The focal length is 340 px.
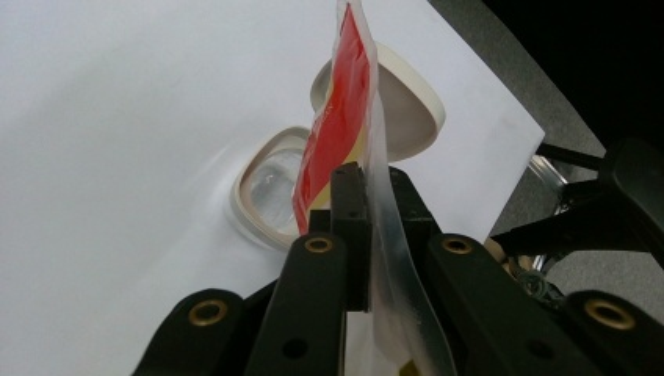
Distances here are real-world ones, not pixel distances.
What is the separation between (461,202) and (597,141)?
1440mm

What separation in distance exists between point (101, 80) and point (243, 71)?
11.7cm

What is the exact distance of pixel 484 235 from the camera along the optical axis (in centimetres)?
39.5

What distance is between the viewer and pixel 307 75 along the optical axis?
344mm

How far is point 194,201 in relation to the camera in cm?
29.0

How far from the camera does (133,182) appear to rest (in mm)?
275

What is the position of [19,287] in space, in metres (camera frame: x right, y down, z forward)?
(-0.222, 0.070, 0.240)

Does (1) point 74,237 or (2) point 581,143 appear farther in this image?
(2) point 581,143

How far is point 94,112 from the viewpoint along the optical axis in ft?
0.895

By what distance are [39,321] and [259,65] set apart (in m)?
0.269

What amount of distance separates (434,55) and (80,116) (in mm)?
363

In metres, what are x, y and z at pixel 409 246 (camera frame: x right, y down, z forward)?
(0.019, 0.014, 0.083)

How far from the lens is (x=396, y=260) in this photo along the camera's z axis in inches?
3.12

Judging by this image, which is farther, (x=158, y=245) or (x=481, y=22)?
(x=481, y=22)

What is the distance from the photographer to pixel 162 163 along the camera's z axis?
0.285m

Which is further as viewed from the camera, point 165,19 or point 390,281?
point 165,19

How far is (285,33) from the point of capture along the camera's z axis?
342 millimetres

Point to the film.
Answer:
(368,157)
